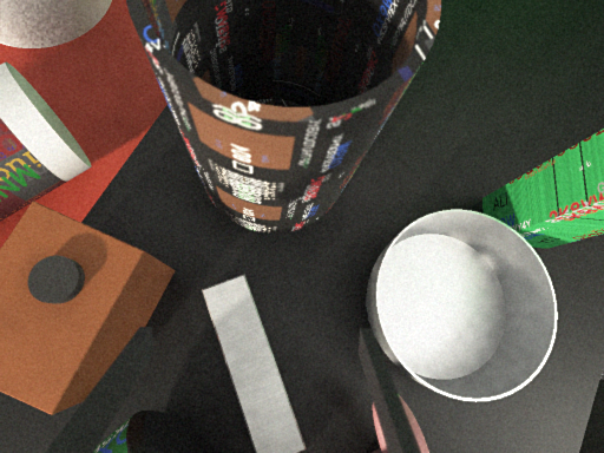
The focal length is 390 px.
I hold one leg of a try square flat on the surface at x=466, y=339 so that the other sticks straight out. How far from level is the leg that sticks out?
90 degrees

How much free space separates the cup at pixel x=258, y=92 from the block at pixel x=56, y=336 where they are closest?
44 mm

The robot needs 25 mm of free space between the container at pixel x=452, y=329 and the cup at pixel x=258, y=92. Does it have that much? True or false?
true

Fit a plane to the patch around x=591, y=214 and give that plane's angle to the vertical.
0 degrees

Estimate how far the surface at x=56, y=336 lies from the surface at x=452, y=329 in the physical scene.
209 mm

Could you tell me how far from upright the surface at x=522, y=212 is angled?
0 degrees

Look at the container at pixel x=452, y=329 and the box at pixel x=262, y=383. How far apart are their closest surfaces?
56 mm

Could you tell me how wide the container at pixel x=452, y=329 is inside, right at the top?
97 mm

